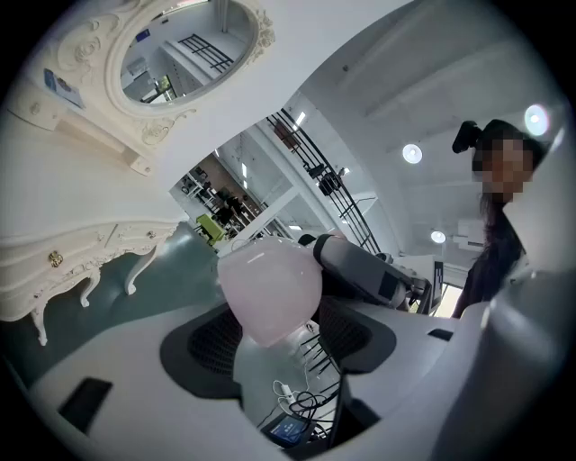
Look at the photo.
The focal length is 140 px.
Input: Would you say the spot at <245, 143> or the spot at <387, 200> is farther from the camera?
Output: I think the spot at <387, 200>.
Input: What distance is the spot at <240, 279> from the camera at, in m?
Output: Its depth is about 0.08m.
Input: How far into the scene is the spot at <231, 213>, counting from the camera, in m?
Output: Maybe 3.80m.
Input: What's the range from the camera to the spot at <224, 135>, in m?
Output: It's about 0.93m away.
